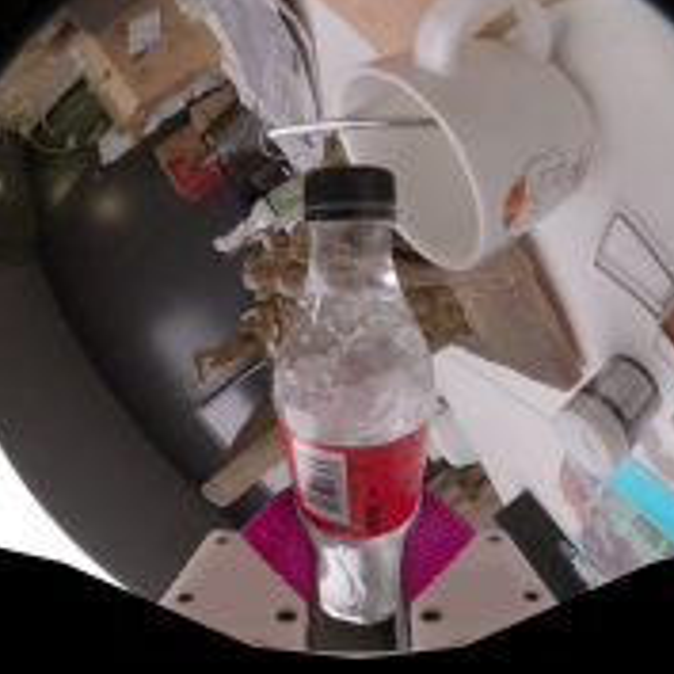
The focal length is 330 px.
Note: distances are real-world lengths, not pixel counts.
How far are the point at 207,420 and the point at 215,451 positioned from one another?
32.8 centimetres

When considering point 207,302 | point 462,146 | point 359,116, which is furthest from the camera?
point 207,302

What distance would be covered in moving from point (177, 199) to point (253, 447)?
7.328ft

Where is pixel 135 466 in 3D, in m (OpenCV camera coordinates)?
(-1.523, 0.925, 1.993)

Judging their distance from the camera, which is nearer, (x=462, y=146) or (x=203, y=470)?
(x=462, y=146)

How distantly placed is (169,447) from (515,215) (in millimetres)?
2874

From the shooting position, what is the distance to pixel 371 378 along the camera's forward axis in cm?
8.2

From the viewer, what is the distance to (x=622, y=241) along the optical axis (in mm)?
111

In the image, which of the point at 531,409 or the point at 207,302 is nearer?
the point at 531,409

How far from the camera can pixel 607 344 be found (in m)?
0.16

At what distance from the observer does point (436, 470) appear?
103.94 inches

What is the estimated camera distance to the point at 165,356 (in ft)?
7.34

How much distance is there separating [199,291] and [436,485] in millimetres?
2387

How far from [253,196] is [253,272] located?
1901 millimetres

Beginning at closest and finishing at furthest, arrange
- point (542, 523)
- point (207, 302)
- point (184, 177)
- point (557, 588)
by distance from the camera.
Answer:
point (557, 588)
point (542, 523)
point (184, 177)
point (207, 302)

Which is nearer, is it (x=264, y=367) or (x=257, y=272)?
(x=257, y=272)

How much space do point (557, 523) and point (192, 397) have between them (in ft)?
7.89

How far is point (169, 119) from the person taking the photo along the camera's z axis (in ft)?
6.00

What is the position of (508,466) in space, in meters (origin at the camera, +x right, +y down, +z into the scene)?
(0.404, 0.305, 0.671)

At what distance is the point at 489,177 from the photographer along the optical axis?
7.5cm

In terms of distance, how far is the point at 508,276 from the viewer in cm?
19.7

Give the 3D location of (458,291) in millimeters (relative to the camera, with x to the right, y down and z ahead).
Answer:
(111, -43, 291)

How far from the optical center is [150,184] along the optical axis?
1.95 m
